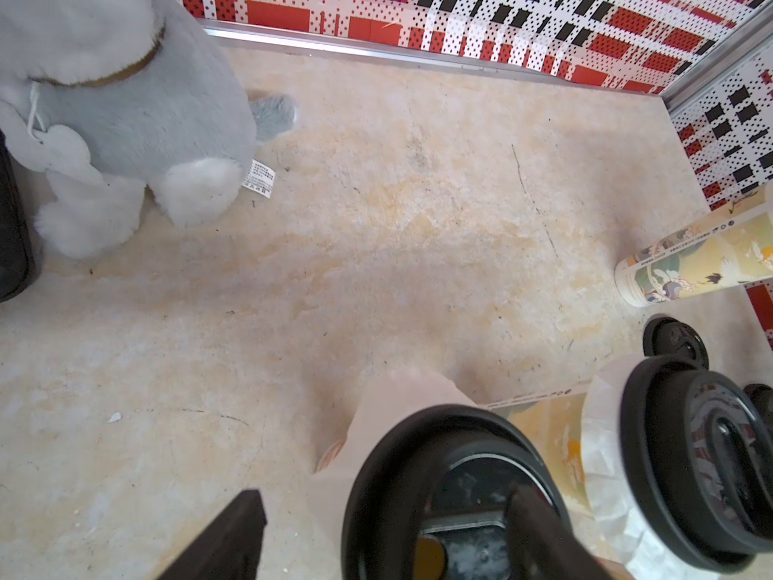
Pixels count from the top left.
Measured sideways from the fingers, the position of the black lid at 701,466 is 133 millimeters to the right.
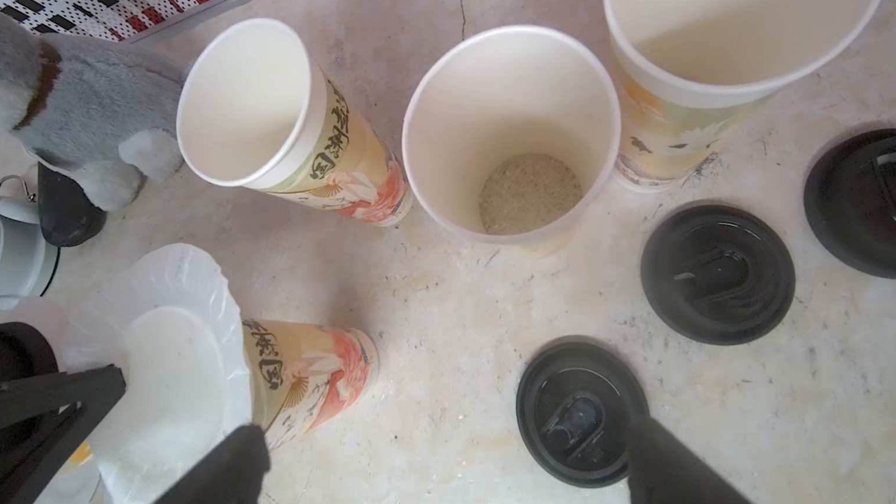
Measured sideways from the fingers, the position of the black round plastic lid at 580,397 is 95 millimeters to the right.
